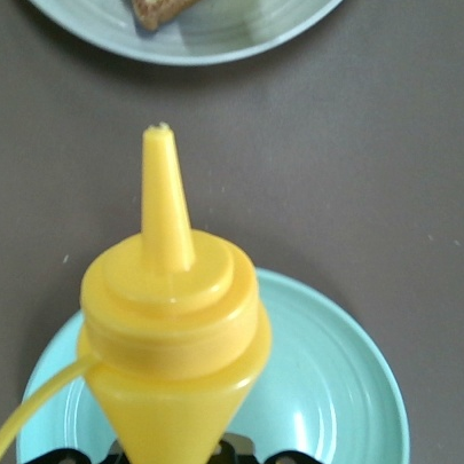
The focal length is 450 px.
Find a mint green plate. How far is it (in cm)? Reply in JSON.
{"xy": [324, 400], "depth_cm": 23.8}
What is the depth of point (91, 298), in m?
0.096
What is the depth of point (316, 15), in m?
0.200
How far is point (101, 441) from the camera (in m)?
0.244
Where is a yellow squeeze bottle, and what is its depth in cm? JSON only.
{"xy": [177, 328], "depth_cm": 9.0}
